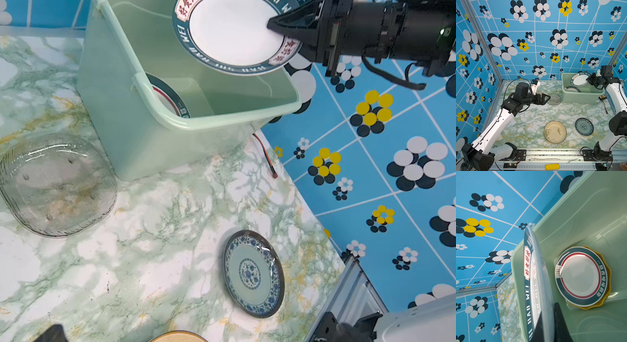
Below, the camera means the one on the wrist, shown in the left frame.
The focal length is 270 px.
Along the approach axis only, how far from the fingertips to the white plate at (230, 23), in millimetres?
379 millimetres

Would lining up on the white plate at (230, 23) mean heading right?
Yes

